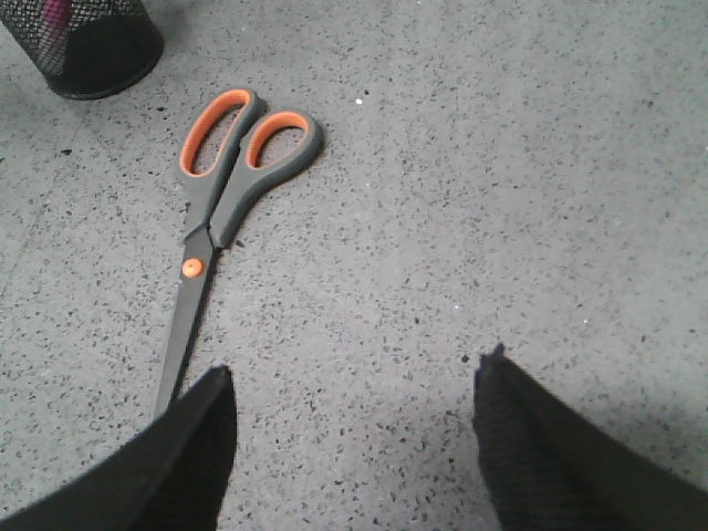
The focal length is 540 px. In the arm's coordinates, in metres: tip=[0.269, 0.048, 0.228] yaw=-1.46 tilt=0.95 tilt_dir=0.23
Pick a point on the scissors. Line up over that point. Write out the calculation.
Scissors: at (222, 194)
Where the gripper would land: (410, 494)
Error right in the picture ≈ -0.087 m
Error up in the picture ≈ 0.151 m
Picture right, in the arm's axes = (cos(yaw), sin(yaw)) = (cos(-1.46), sin(-1.46)) = (0.111, -0.994)
Picture up, in the arm's axes = (-sin(yaw), cos(yaw)) = (0.994, 0.111)
Move = error right * picture right + error up * picture up = -0.087 * (0.111, -0.994) + 0.151 * (0.994, 0.111) = (0.140, 0.103) m
Goal = tip + move = (0.269, 0.048) + (0.140, 0.103) = (0.409, 0.151) m
Length of the move = sqrt(0.140^2 + 0.103^2) = 0.174 m
Lined up before the move (within 0.02 m)? 0.174 >= 0.02, so no
